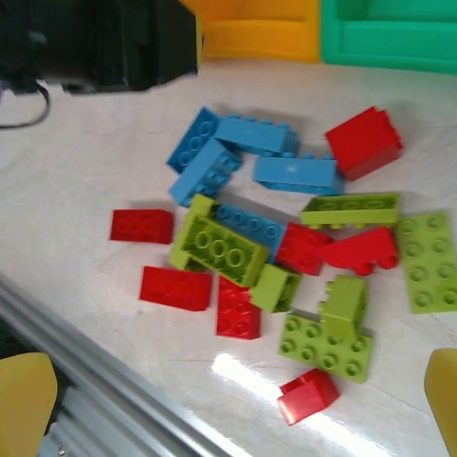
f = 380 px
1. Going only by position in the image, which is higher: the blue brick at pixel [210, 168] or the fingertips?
The blue brick at pixel [210, 168]
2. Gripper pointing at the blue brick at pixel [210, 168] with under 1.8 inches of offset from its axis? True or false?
True
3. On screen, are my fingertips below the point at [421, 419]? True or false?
False
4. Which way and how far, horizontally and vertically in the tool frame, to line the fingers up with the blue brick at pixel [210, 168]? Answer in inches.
0.8 inches to the left, 0.8 inches down
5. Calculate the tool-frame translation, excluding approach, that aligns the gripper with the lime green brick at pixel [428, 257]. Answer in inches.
4.9 inches to the right, 1.9 inches down
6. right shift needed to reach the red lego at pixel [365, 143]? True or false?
True
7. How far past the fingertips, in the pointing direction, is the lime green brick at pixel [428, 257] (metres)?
Approximately 0.140 metres
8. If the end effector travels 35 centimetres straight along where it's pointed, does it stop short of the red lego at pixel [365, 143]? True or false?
False
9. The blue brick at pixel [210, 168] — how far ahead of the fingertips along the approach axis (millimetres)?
Approximately 238 millimetres
